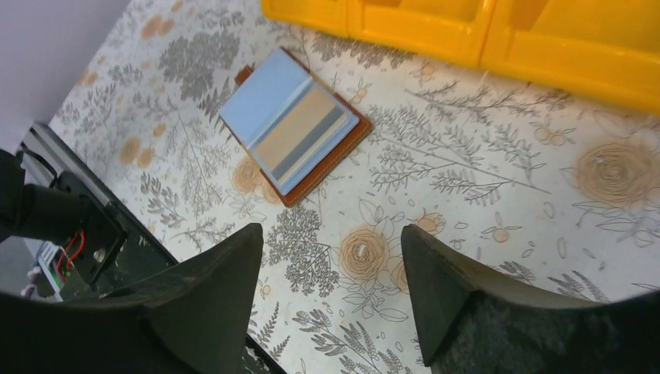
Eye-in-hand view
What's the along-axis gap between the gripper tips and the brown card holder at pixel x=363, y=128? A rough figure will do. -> Something like 14 centimetres.
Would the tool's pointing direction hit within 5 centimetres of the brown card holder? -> No.
